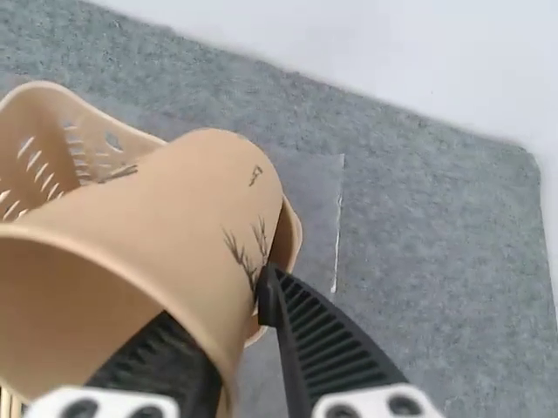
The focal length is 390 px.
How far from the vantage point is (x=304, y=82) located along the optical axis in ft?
1.45

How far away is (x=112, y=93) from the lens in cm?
35.9

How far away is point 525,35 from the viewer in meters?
0.37

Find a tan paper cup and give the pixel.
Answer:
(147, 235)

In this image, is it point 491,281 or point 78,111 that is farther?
point 491,281

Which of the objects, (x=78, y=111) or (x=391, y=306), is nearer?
(x=78, y=111)

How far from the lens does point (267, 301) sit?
118 millimetres

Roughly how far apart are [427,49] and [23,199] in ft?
1.21

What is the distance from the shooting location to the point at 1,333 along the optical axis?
0.12 m

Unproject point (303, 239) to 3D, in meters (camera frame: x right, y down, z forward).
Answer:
(0.016, 0.029, 0.380)

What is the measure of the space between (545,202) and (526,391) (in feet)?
0.79

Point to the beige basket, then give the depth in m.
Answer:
(53, 138), 0.204 m

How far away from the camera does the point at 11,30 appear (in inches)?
13.61

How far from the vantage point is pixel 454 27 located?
36.9 cm

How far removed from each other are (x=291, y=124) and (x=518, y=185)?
1.029 ft

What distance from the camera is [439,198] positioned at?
0.46 metres

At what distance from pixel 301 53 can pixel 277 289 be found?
0.35 metres

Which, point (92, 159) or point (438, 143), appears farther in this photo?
point (438, 143)

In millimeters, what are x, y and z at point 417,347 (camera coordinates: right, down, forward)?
(127, 136, 387)
